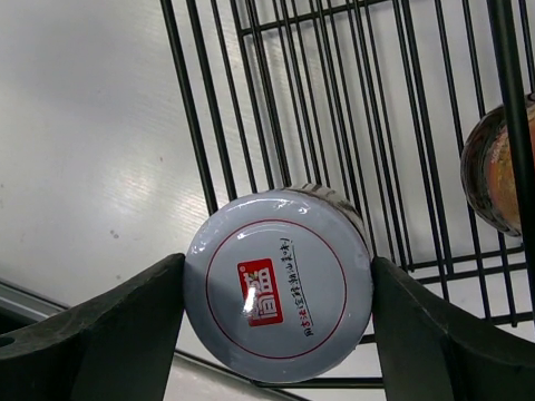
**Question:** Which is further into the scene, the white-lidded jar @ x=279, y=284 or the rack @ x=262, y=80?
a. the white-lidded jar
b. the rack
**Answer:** b.

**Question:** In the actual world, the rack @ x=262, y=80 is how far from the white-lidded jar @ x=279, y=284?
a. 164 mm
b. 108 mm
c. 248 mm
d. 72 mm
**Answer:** c.

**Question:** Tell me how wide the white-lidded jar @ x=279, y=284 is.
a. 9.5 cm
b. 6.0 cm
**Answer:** b.

